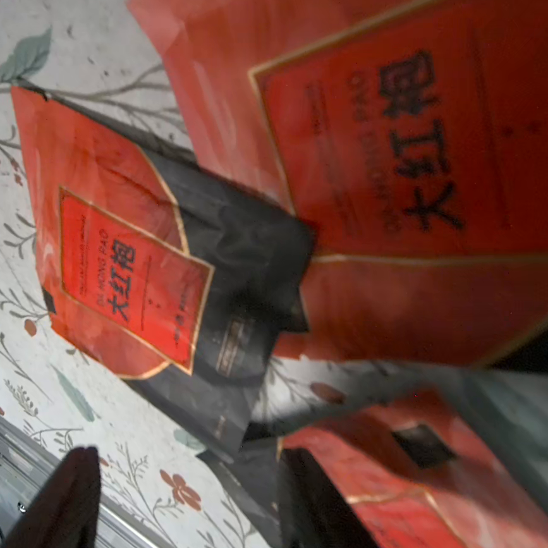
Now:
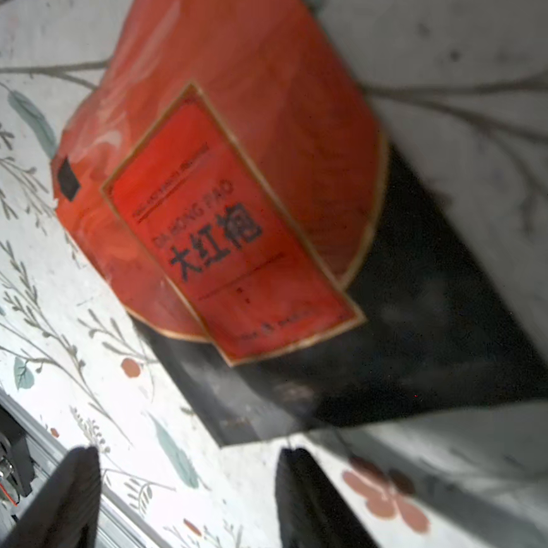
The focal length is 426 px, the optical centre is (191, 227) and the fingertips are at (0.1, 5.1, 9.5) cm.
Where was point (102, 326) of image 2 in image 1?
[6, 297]
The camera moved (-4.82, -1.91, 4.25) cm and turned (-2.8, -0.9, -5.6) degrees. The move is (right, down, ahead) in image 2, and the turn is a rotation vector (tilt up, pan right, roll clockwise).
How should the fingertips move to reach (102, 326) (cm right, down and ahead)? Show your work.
Same point in image 1: (6, 297)
Lens distortion: small
Without the rotation = (6, 297) rotated by (2.8, 0.9, 5.6) degrees = (10, 258)
Disparity in x = 10 - 102 = -92 px
Pixels from centre = 10 - 191 = -181 px
Depth = (focal length * move right - pixels from centre * move ahead) / disparity = (426 * (-4.82) - (-181) * 4.25) / (-92) = (-2053.32 - (-769.25)) / (-92) = -1284.07 / (-92) = 14.0 cm
Right of the camera ~ -2.9 cm
Down from the camera ~ 3.0 cm
From the fingertips = (right, down, depth) - fingertips = (-2.9, 3.0, 14.0) - (0.1, 5.1, 9.5) = (-3.0, -2.1, 4.5) cm
Would the fingertips close on that exact spot? no
